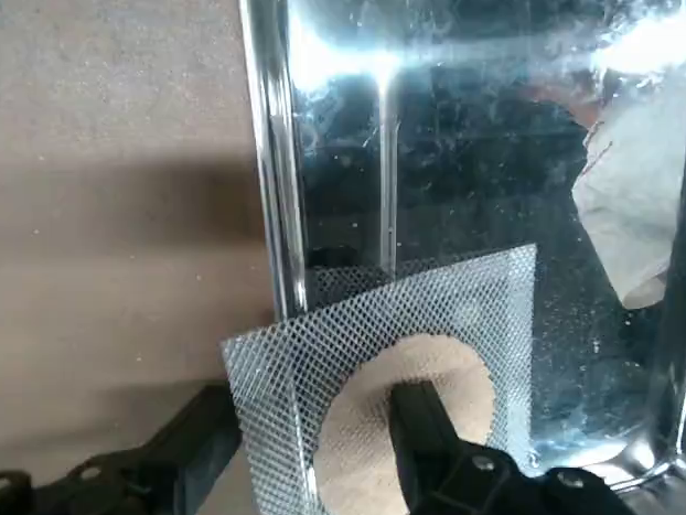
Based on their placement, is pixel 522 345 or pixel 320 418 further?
pixel 522 345

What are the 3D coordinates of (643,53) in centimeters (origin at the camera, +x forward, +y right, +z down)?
(15.8, 11.2, -7.6)

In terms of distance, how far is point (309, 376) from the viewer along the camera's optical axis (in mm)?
135

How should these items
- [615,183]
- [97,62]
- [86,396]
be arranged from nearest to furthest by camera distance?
[97,62]
[86,396]
[615,183]

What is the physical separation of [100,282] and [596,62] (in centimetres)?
19.0

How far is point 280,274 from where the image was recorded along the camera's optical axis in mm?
149

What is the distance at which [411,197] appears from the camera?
153mm

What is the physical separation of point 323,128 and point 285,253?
0.144ft

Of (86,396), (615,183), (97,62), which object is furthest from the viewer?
(615,183)

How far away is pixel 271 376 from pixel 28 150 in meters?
0.099

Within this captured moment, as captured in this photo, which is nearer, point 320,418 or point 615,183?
point 320,418

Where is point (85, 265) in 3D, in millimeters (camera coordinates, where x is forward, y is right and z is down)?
(136, -83, 2)

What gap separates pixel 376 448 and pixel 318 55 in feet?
0.432

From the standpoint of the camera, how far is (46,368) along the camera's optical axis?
142 millimetres

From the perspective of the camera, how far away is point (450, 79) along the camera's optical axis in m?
0.145

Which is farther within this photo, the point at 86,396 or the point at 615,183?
the point at 615,183

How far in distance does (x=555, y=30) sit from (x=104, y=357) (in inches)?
7.62

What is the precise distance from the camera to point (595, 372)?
0.194m

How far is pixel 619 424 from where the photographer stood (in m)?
0.206

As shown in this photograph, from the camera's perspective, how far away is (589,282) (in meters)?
0.180

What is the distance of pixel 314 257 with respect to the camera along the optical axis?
0.151 meters

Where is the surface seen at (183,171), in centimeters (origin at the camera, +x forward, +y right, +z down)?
(13.5, -5.1, -2.7)

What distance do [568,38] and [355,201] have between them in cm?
9.5
